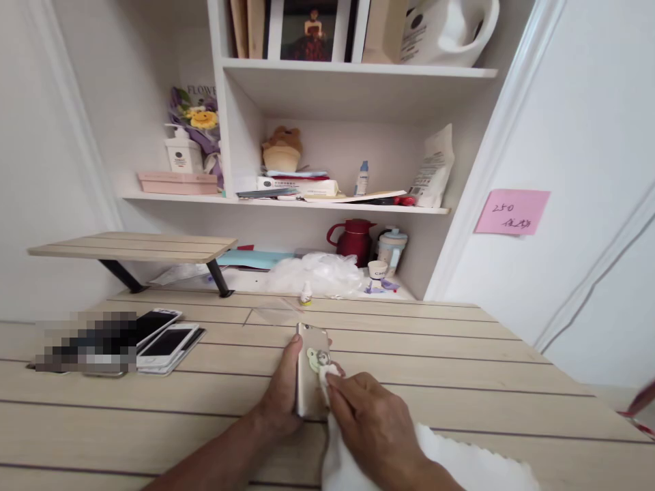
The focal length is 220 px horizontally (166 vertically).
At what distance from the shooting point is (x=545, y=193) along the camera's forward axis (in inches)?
20.93

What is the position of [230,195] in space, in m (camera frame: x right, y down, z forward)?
(-0.245, -0.165, 0.525)

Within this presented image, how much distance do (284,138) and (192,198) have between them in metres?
0.385

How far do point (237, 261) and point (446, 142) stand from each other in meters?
0.824

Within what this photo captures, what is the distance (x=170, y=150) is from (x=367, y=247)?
31.26 inches

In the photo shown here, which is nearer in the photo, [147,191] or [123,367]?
[123,367]

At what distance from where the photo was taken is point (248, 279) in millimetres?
725

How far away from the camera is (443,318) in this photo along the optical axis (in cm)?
56.3

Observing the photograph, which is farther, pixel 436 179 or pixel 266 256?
pixel 266 256

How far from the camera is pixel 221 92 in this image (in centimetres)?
42.2

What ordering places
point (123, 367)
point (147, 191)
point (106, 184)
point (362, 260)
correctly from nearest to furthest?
point (123, 367) → point (106, 184) → point (147, 191) → point (362, 260)

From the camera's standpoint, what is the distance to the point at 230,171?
0.508 meters

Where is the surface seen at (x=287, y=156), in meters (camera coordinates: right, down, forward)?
(-0.130, -0.381, 0.679)

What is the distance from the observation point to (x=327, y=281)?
27.26 inches

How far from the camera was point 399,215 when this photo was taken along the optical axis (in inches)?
35.17

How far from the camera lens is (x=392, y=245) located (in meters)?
0.768

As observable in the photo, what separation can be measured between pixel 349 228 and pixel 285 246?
329 millimetres

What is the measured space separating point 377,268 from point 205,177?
2.296 ft

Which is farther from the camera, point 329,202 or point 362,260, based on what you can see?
point 362,260

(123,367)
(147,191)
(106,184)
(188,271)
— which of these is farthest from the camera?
(188,271)

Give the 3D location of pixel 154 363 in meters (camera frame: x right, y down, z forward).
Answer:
(-0.284, 0.258, 0.345)

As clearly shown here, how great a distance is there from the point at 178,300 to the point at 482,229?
0.815 meters

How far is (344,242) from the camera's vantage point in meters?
0.851
